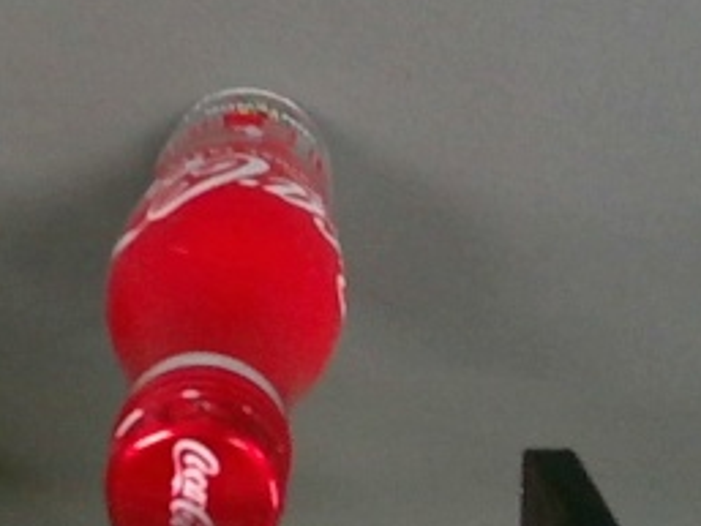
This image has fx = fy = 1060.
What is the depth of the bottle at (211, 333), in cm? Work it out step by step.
True span ≈ 4.6 cm
Endpoints: (110, 333), (336, 333)
Span in the image = 336 − 110 = 226 px
Distance = focal length × true span / span in the image = 1060 × 4.6 / 226 = 21.6 cm
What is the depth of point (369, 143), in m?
0.334
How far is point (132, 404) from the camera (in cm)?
16.2
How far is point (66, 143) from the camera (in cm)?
33.4
